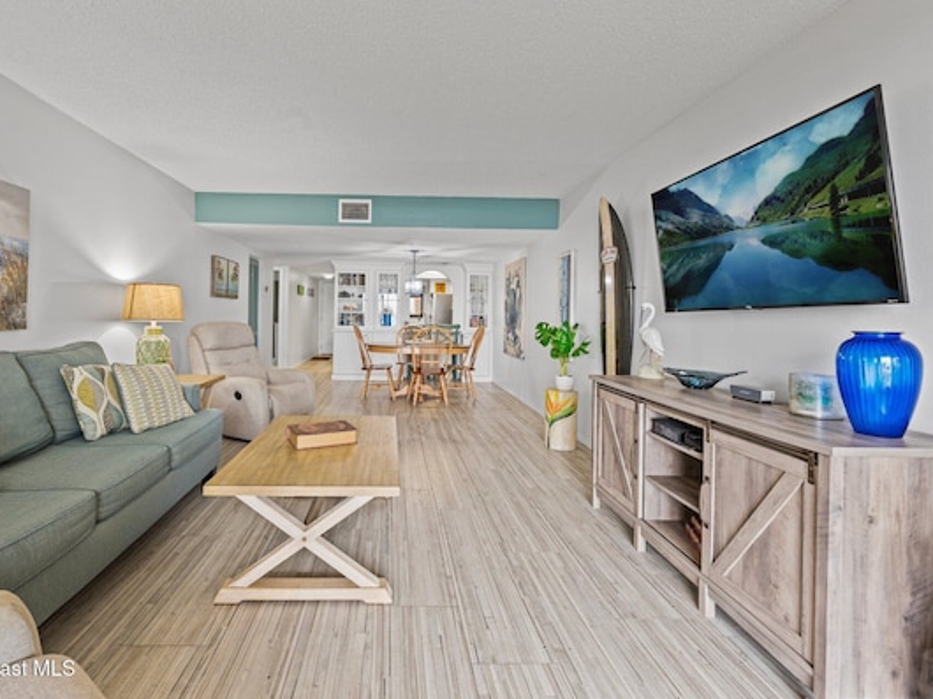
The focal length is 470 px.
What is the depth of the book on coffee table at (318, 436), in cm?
226.2
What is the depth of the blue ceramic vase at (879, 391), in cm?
141.1
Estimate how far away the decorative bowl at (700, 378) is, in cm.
221.6
